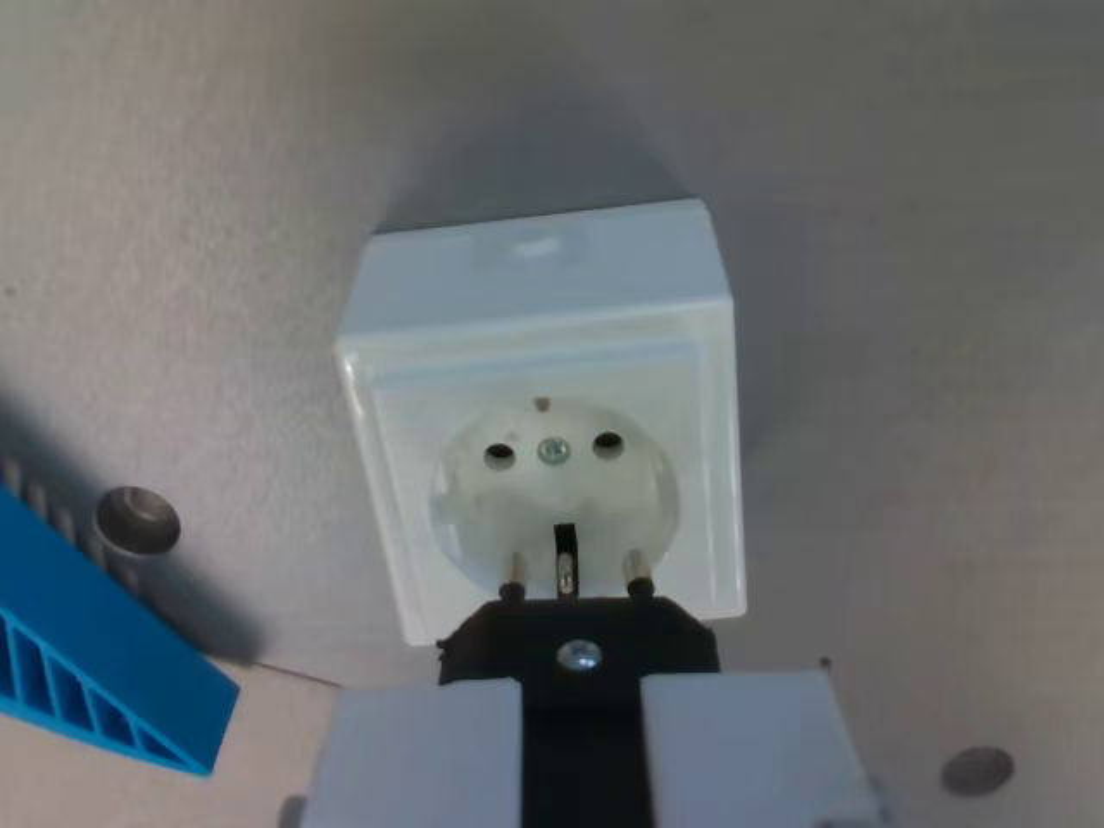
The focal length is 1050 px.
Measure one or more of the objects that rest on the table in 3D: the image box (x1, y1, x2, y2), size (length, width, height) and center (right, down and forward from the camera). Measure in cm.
1. white power socket: [336, 200, 745, 645]; [5.8, 5.6, 5.0]; [0.1, -0.1, 18.4] cm

